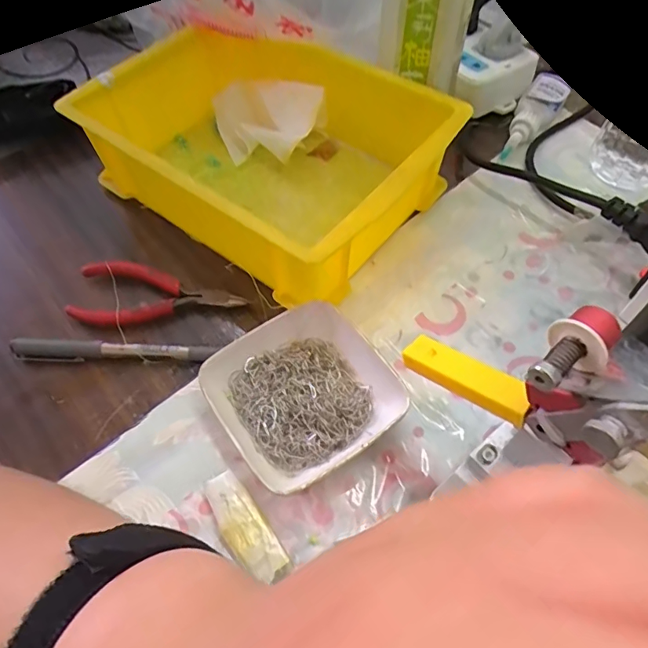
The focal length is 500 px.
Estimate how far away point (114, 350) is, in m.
0.314
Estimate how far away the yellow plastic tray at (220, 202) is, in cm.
37.3
